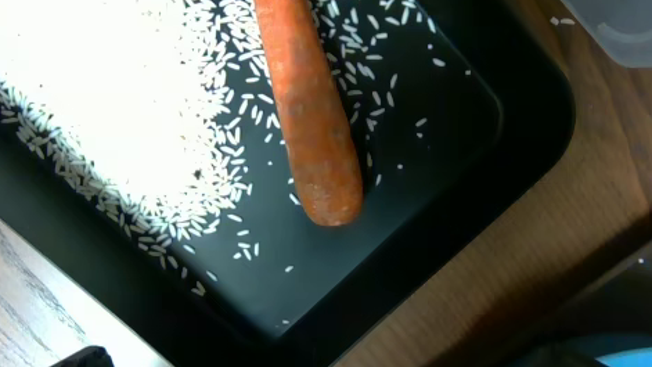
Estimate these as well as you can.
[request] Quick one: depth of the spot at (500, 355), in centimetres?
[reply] Depth: 22.5 centimetres.
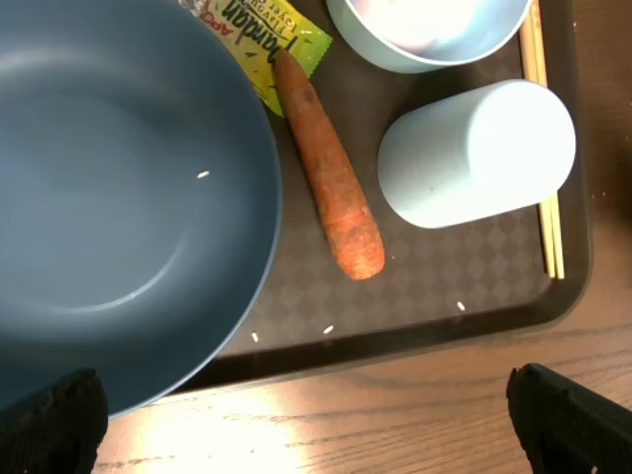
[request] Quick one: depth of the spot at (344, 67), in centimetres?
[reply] Depth: 25.9 centimetres.
